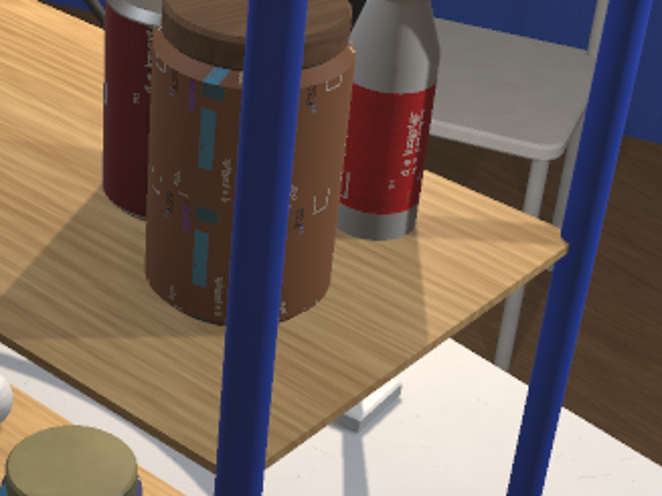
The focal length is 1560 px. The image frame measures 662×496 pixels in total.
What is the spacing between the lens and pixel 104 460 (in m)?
0.92

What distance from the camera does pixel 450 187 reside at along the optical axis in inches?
32.14

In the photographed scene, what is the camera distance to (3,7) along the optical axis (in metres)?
0.96

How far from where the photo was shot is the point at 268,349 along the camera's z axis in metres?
0.56
